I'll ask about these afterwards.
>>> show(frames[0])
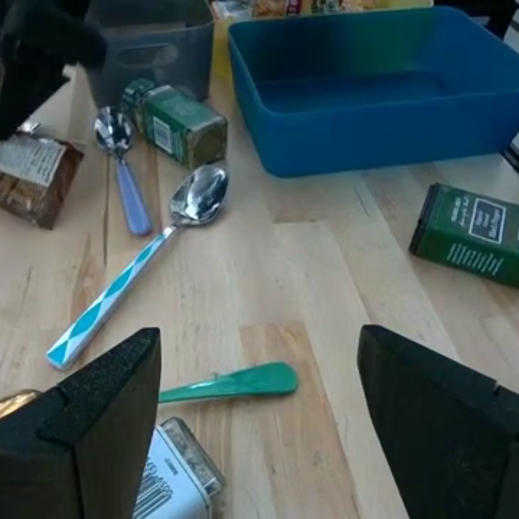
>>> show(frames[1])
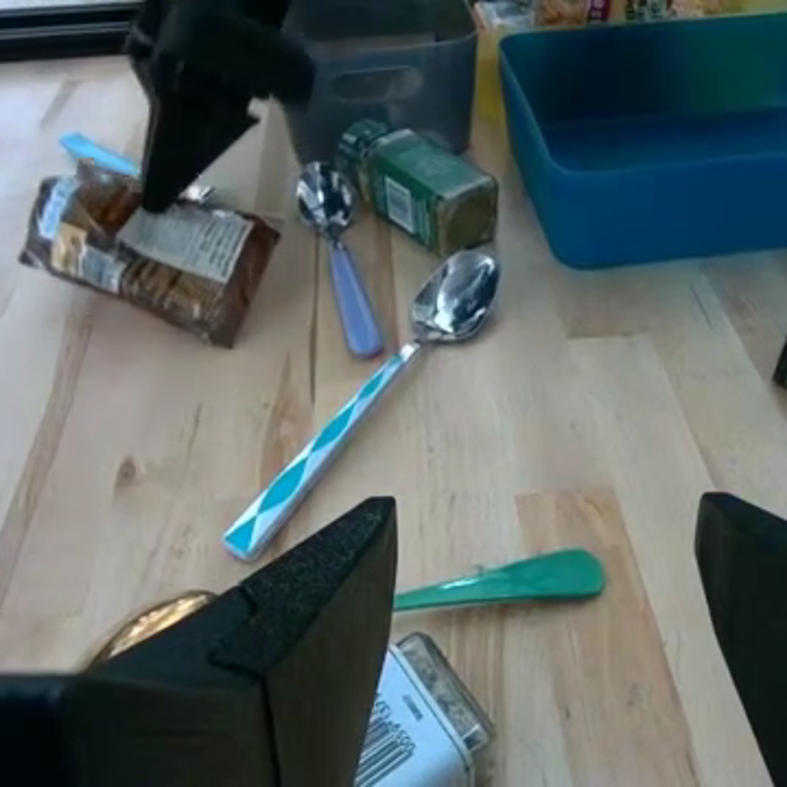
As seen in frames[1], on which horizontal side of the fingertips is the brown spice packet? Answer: Left.
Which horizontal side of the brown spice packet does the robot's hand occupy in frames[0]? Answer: Right.
